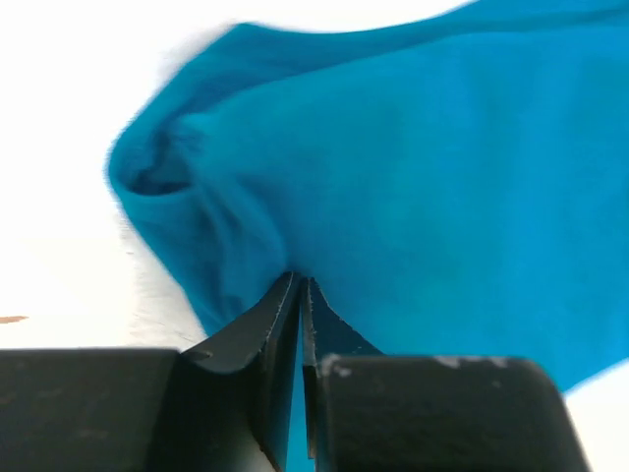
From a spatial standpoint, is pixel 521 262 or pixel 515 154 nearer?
pixel 515 154

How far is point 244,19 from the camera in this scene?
126 mm

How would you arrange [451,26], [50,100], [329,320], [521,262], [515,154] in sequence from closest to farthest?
[329,320]
[50,100]
[451,26]
[515,154]
[521,262]

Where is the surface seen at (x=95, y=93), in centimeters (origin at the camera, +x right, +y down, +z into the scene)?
(-6.9, -4.6, 12.1)

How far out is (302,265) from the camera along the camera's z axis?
156 mm

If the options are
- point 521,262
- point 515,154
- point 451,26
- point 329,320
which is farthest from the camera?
point 521,262

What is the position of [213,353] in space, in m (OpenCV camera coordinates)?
(-0.019, 0.022, 0.075)

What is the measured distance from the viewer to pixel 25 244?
0.428 ft

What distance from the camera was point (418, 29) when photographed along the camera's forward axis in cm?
14.3

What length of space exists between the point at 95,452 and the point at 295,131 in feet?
0.400

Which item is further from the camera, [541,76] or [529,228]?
[529,228]

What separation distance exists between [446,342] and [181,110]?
15.8 cm

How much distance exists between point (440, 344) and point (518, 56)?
0.132m

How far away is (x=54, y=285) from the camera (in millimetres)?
138

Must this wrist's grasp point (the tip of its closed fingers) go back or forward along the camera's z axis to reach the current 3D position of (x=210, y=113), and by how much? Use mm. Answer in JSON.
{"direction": "back", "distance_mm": 22}

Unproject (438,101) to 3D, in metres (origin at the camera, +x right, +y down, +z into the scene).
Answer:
(0.049, -0.054, 0.149)

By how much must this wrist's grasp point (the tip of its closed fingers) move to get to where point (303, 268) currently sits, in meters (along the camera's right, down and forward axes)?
(0.001, -0.006, 0.007)

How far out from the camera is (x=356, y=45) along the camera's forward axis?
139mm

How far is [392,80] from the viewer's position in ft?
0.463

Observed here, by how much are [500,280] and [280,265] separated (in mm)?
113

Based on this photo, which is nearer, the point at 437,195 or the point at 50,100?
the point at 50,100

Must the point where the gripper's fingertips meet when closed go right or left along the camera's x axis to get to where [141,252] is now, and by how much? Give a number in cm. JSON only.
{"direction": "left", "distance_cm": 5.9}

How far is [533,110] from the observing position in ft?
0.535

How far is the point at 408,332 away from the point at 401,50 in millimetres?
122

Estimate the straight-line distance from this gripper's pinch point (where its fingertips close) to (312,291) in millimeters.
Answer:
28

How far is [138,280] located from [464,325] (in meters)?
0.152

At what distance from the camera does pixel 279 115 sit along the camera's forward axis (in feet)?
0.439
